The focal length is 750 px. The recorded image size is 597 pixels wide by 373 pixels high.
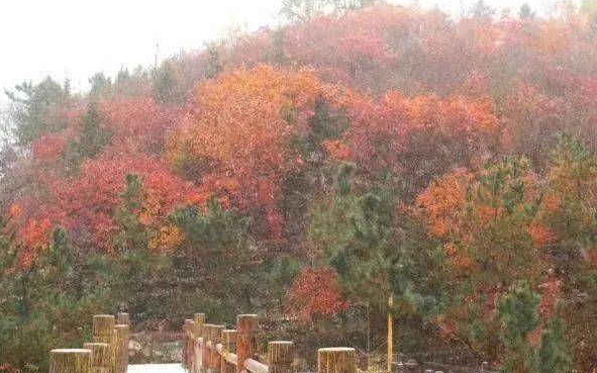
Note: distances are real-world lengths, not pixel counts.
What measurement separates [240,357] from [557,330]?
8.58 m

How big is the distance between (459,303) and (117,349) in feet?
33.2

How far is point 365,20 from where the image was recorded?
41963 mm

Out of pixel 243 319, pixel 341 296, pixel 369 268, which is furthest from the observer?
pixel 341 296

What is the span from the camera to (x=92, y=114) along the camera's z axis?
33.6 m

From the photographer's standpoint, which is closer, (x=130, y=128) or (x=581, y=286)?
(x=581, y=286)

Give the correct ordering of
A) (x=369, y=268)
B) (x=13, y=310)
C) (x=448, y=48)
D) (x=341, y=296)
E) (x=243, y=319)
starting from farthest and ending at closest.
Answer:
1. (x=448, y=48)
2. (x=341, y=296)
3. (x=369, y=268)
4. (x=13, y=310)
5. (x=243, y=319)

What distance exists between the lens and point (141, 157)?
31131 millimetres

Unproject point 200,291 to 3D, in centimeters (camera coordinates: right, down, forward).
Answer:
(-351, 379, 2783)

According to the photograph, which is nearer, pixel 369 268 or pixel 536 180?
pixel 369 268

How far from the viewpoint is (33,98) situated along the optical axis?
3917cm

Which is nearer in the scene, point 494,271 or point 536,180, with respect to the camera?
point 494,271

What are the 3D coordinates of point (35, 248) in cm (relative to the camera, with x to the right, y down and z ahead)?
(-867, 203, 2601)

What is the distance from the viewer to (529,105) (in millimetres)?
30694

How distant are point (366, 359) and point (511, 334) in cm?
877

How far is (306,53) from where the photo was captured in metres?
38.0

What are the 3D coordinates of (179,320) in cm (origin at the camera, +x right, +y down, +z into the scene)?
(-410, 465, 2681)

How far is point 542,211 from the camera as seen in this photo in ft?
66.5

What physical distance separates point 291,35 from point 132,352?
22.1 m

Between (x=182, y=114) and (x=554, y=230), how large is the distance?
19.2m

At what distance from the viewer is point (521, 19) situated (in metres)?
41.4

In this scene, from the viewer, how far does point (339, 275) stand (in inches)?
781

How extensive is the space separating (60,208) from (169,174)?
13.8ft
